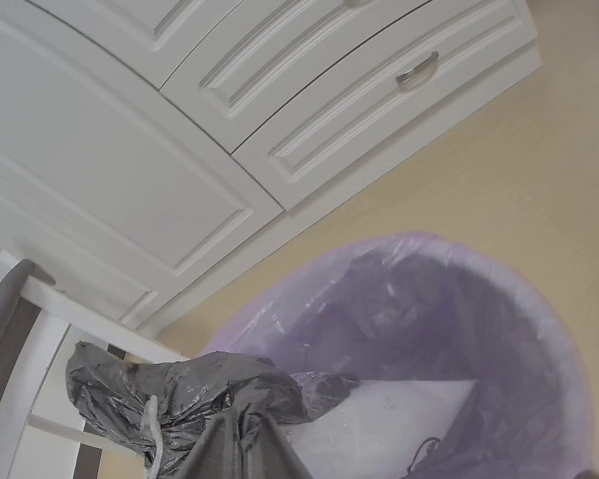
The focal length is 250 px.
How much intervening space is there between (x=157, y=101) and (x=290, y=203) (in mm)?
346

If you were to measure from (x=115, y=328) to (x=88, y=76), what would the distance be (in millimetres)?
457

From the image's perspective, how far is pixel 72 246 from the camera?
0.501 meters

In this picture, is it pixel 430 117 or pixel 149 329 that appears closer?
pixel 430 117

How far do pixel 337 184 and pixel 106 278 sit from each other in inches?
27.25

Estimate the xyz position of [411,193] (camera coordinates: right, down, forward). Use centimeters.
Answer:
(22.9, -9.6, 50.9)

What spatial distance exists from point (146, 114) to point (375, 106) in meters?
0.437

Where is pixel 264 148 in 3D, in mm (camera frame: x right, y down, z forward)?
(-64, -183, 494)

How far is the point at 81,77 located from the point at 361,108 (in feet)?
1.747

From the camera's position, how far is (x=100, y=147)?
400 mm

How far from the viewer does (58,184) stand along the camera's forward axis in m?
0.404

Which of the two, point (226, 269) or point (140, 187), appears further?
point (226, 269)

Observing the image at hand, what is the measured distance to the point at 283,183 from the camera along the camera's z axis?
549 mm

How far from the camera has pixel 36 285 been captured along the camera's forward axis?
6.86 inches

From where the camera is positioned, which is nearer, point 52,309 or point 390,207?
point 52,309

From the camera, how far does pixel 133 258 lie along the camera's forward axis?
575 mm

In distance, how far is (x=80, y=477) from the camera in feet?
1.272

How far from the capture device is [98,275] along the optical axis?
0.579 m

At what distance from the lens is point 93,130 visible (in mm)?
375

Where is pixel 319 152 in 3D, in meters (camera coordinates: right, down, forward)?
(0.046, -0.180, 0.525)

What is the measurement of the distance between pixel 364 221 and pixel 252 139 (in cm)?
28.1
